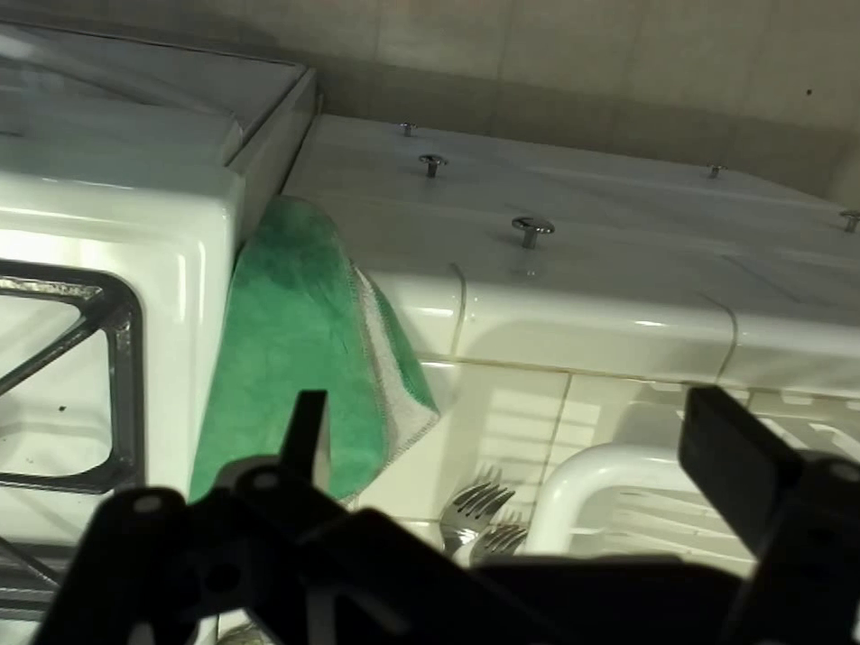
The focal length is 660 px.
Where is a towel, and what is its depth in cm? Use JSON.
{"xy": [311, 335], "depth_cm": 34.3}
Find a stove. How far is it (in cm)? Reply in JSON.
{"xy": [26, 213], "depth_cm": 32.6}
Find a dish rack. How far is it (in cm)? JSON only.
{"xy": [612, 492], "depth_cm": 28.0}
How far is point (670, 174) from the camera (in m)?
0.948
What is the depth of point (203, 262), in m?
0.338
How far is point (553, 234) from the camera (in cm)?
50.5
